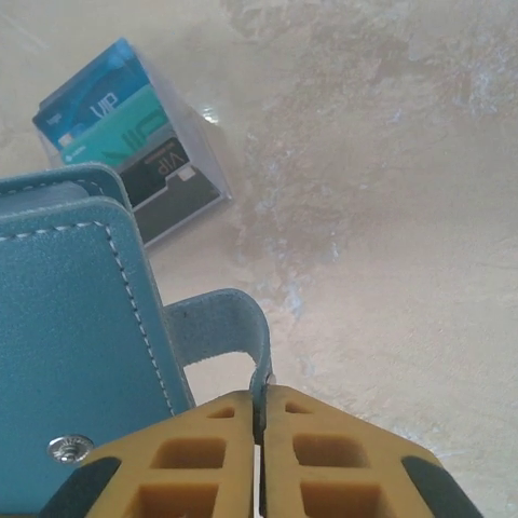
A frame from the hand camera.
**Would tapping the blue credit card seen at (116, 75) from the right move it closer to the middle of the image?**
no

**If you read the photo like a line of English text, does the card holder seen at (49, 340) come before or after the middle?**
before

